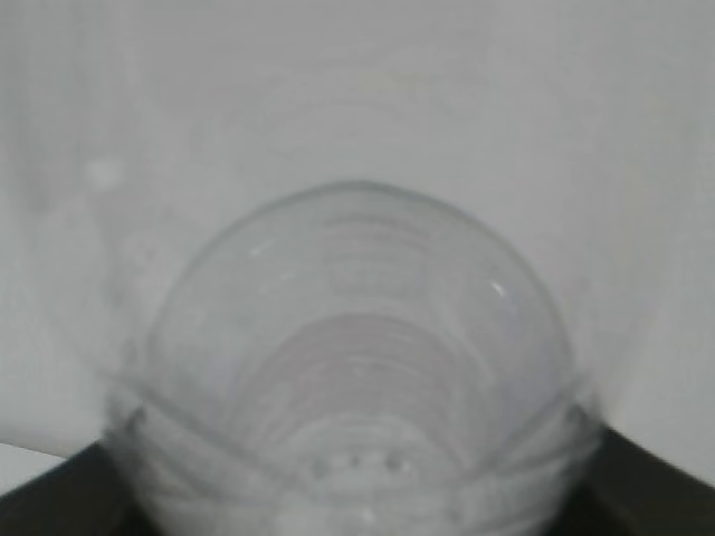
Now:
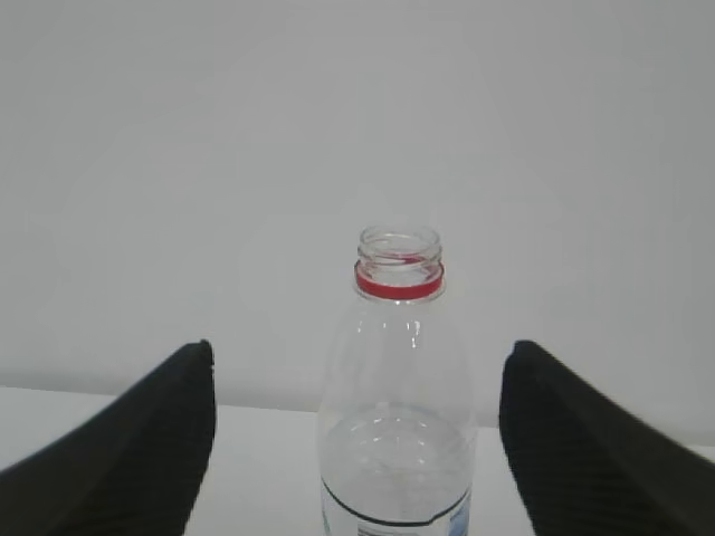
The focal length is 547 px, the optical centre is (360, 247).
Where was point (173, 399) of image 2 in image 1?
on the gripper
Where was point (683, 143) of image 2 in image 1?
out of view
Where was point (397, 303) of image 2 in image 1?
out of view
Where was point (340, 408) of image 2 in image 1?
out of view
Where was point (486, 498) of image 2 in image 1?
out of view
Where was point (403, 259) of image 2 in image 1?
out of view
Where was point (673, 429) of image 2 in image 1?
out of view
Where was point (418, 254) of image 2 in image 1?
out of view
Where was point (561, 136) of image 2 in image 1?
out of view
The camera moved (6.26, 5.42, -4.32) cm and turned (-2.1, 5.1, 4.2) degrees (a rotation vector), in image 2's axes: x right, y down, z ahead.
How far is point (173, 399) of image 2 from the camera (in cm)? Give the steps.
Same point in image 1: it moves with the camera, so can't triangulate
Depth by eye ≈ 9.3 cm
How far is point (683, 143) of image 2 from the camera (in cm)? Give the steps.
Same point in image 1: out of view, so can't triangulate
Depth by eye ≈ 35.4 cm
